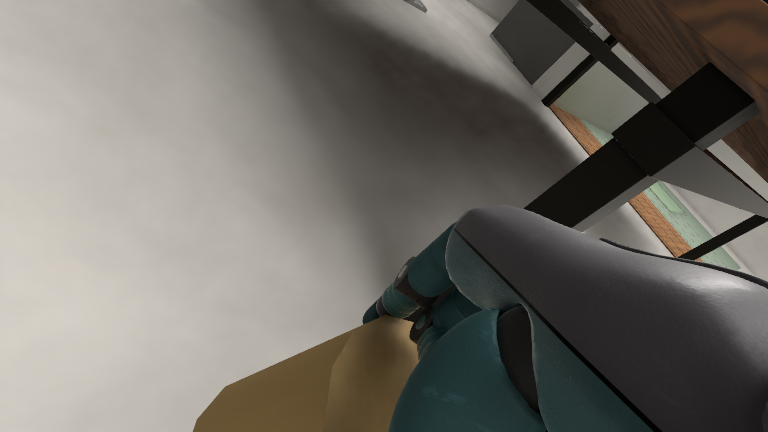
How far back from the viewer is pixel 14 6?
2.832 feet

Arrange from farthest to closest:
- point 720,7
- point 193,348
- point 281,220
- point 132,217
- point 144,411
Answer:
point 281,220
point 132,217
point 193,348
point 144,411
point 720,7

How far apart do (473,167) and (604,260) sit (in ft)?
5.901

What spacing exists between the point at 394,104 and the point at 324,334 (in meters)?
1.166

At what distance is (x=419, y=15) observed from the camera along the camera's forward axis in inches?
117.91

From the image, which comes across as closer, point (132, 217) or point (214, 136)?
point (132, 217)

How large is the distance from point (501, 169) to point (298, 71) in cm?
109.9

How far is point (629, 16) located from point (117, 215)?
1061 mm

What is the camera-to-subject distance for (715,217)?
537.4 cm

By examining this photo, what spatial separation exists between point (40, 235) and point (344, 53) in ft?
4.535

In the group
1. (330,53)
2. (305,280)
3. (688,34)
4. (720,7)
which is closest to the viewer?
(720,7)

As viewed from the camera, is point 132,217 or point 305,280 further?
point 305,280

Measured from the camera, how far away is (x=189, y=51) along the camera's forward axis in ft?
3.683

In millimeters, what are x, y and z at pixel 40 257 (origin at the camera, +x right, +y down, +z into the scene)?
(-510, 62, 608)

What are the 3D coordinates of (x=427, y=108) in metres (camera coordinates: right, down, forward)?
(0.205, -0.507, 1.932)

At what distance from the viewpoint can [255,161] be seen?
1.010 m

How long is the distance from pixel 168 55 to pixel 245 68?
8.86 inches

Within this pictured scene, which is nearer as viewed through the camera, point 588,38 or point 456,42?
point 588,38

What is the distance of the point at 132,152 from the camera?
32.08 inches

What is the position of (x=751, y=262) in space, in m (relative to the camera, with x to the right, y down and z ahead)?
(4.590, 0.581, 5.111)

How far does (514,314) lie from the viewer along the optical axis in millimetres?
83

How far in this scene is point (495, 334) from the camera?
8.0 centimetres

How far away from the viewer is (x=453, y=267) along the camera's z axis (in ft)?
0.378
